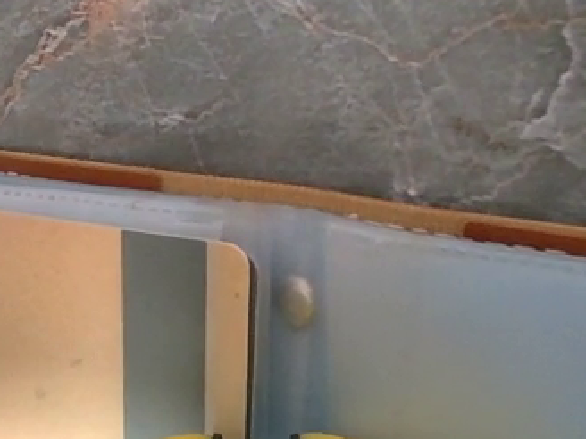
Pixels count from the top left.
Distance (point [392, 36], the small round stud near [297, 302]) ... 3.5 cm
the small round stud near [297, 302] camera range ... 8.9 cm
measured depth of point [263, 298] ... 9.1 cm
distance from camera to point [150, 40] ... 10.0 cm
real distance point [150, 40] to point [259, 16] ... 1.8 cm
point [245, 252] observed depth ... 8.9 cm
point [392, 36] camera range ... 8.5 cm
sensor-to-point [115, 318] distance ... 9.6 cm
